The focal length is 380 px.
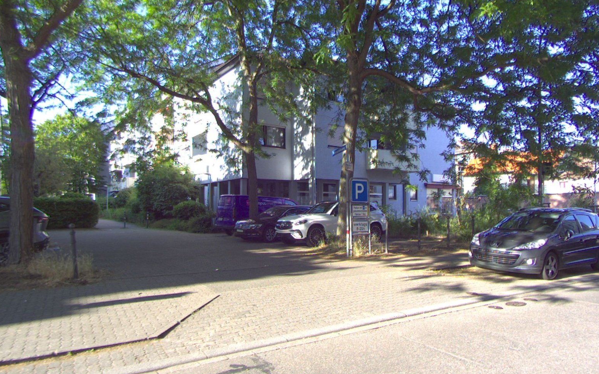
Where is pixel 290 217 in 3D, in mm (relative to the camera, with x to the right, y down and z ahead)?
(-316, 1022, 13088)

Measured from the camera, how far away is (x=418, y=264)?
9.12 m

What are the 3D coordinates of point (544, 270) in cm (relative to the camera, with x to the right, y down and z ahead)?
(532, 175, 841)

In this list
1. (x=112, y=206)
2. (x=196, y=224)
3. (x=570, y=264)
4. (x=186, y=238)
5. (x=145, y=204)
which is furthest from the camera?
(x=112, y=206)

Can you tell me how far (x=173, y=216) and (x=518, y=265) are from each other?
812 inches

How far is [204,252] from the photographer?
35.8ft

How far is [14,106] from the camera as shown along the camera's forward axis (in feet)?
23.8

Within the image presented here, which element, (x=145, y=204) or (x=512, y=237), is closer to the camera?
(x=512, y=237)

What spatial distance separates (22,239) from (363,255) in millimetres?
8010

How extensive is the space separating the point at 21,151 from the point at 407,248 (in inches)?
404

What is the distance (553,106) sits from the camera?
10.8 meters

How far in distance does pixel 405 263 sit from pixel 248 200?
948cm

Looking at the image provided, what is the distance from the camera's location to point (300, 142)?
910 inches

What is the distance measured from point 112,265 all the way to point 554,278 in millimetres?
9734

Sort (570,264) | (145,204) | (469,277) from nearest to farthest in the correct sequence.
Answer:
(469,277) < (570,264) < (145,204)

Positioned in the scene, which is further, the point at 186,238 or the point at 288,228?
the point at 186,238

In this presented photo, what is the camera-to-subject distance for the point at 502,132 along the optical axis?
15.1 metres

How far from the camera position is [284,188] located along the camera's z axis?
94.6 feet

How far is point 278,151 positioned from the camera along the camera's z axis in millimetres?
23559

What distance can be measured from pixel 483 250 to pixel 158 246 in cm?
975

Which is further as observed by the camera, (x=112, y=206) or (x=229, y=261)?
(x=112, y=206)

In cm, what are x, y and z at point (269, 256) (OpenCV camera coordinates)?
(-84, 185, 1044)

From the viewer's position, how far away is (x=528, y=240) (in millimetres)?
8569
